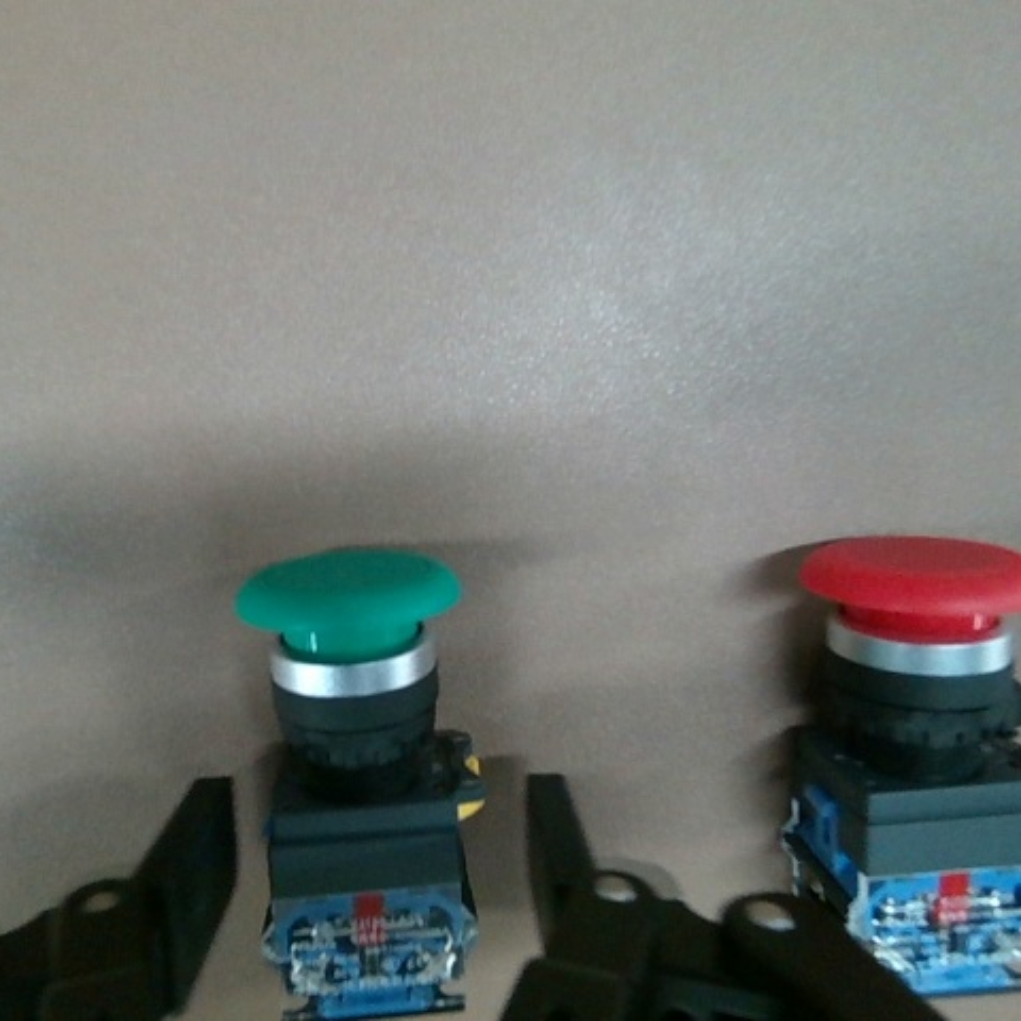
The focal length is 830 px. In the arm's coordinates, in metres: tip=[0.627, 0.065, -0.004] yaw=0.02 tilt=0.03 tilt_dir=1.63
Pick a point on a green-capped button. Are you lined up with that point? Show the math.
Green-capped button: at (349, 598)
Where the gripper would land: (378, 813)
Offset right in the picture ≈ -0.002 m
Offset up in the picture ≈ 0.048 m
Picture right, in the arm's axes = (cos(yaw), sin(yaw)) = (cos(0.02), sin(0.02)) = (1.000, 0.020)
Picture up, in the arm's axes = (-sin(yaw), cos(yaw)) = (-0.020, 1.000)
Move = offset right × picture right + offset up × picture up = -0.002 × (1.000, 0.020) + 0.048 × (-0.020, 1.000) = (-0.003, 0.048) m
New position = tip + move = (0.627, 0.065) + (-0.003, 0.048) = (0.624, 0.113) m
Distance to move = √((-0.003)² + 0.048²) = 0.048 m
Lined up (within 0.02 m)? 0.048 ≥ 0.02, so no
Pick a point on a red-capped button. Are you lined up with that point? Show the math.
Red-capped button: at (922, 579)
Where the gripper would land: (378, 813)
Offset right in the picture ≈ 0.093 m
Offset up in the picture ≈ 0.050 m
Picture right, in the arm's axes = (cos(yaw), sin(yaw)) = (cos(0.02), sin(0.02)) = (1.000, 0.020)
Picture up, in the arm's axes = (-sin(yaw), cos(yaw)) = (-0.020, 1.000)
Move = offset right × picture right + offset up × picture up = 0.093 × (1.000, 0.020) + 0.050 × (-0.020, 1.000) = (0.092, 0.052) m
New position = tip + move = (0.627, 0.065) + (0.092, 0.052) = (0.719, 0.117) m
Distance to move = √(0.092² + 0.052²) = 0.106 m
Lined up (within 0.02 m)? 0.106 ≥ 0.02, so no
